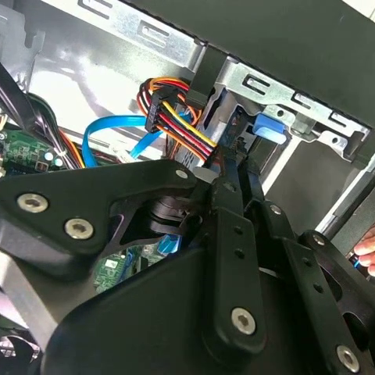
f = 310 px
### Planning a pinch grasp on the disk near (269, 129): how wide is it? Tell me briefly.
Around 1.0 centimetres, I'd say.

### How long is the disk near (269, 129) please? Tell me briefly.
Estimated 1.7 centimetres.

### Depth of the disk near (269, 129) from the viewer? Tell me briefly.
It's roughly 15.4 centimetres from the lens.

